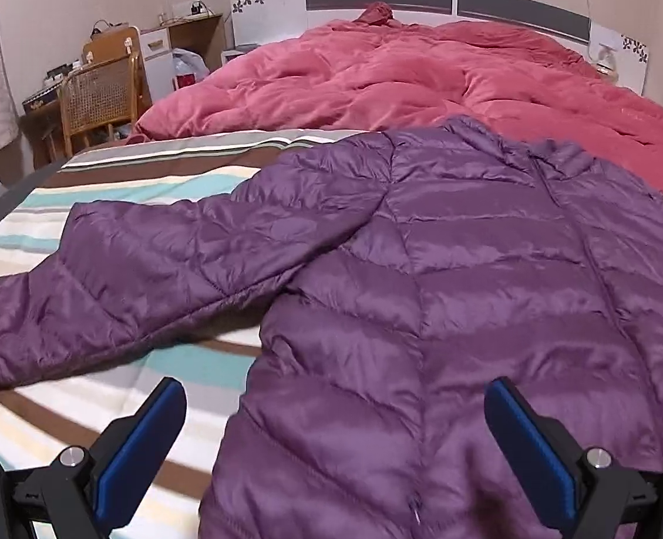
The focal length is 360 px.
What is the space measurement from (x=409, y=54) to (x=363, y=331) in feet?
2.56

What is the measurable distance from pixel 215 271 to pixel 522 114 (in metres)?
0.60

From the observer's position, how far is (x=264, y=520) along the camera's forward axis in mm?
107

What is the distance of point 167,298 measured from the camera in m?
0.20

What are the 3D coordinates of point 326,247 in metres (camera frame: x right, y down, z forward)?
(-0.003, -0.014, 0.227)

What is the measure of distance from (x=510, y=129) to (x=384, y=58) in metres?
0.36

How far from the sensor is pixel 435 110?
546 mm

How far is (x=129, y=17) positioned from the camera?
1706mm

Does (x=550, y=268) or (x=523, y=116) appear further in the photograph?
(x=523, y=116)

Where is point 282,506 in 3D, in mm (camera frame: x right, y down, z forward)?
(-18, 88, 112)

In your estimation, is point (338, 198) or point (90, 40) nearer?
point (338, 198)

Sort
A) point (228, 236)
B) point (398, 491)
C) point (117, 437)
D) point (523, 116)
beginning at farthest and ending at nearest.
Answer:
point (523, 116)
point (228, 236)
point (398, 491)
point (117, 437)

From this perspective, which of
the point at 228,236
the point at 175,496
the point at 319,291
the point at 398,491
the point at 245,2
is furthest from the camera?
the point at 245,2

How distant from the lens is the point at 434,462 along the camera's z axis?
4.81 inches

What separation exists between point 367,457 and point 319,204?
0.19m

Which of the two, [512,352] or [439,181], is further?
[439,181]

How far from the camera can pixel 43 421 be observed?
0.16 metres

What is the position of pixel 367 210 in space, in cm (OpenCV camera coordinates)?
(2.6, -4.2, 25.5)

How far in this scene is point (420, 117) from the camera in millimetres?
529

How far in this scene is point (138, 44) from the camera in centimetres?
140.3

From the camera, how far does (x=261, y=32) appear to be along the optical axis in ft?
6.59

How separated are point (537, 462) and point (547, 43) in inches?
84.67

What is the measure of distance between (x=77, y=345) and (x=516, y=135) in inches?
24.27
